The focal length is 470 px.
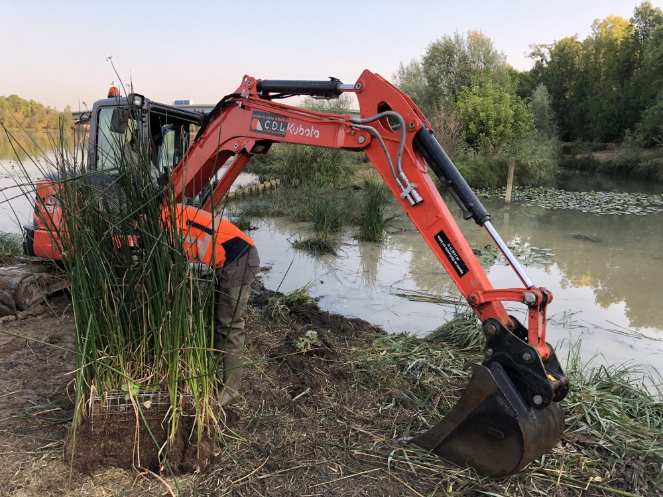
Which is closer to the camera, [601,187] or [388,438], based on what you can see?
[388,438]

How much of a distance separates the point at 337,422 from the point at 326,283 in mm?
3456

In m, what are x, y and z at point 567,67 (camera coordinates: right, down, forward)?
(20.64, -15.88, 41.56)

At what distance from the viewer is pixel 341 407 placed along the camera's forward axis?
3.25m

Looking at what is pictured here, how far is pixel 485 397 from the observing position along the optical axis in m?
2.52

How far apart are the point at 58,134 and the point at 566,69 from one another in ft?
156

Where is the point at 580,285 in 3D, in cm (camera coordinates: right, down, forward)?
(348, 52, 664)

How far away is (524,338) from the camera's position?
273cm

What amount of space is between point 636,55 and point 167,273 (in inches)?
1665

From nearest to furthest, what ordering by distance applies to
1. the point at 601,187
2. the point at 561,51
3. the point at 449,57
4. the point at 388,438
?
the point at 388,438
the point at 601,187
the point at 449,57
the point at 561,51

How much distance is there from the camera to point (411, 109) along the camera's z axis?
304cm

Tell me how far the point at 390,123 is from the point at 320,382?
1.96 meters

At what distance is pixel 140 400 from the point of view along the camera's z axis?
94.5 inches

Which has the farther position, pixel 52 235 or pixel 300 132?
pixel 300 132

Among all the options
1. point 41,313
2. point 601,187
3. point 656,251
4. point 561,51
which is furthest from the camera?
point 561,51

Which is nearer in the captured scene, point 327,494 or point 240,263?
point 327,494

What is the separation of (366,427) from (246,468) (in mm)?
831

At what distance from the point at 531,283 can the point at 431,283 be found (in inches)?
158

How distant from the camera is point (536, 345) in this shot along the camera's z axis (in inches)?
99.1

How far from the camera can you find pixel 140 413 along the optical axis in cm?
220

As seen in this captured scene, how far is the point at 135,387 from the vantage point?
2.35m

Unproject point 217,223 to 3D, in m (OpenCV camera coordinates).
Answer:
(-0.81, -0.18, 3.37)

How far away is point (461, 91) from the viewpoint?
2342 centimetres
